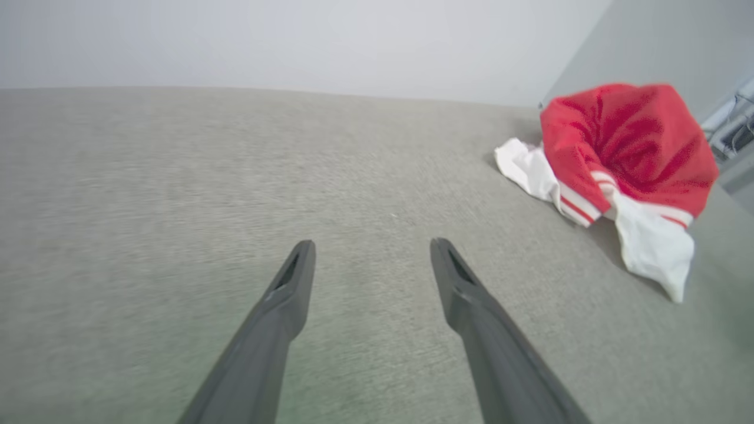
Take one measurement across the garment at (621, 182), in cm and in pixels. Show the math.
True span ≈ 13.4 cm
Edge pixels: (587, 227), (683, 101)
Apparent span = sqrt((683 - 587)^2 + (227 - 101)^2) = 158 px
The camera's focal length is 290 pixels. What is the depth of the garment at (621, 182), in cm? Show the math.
Depth = focal length * true span / apparent span = 290 * 13.4 / 158 = 24.6 cm
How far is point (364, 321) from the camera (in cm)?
15.5
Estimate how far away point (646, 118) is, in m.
0.24
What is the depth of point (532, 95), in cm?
66.2
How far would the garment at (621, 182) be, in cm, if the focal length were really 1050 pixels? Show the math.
Depth = focal length * true span / apparent span = 1050 * 13.4 / 158 = 89.1 cm
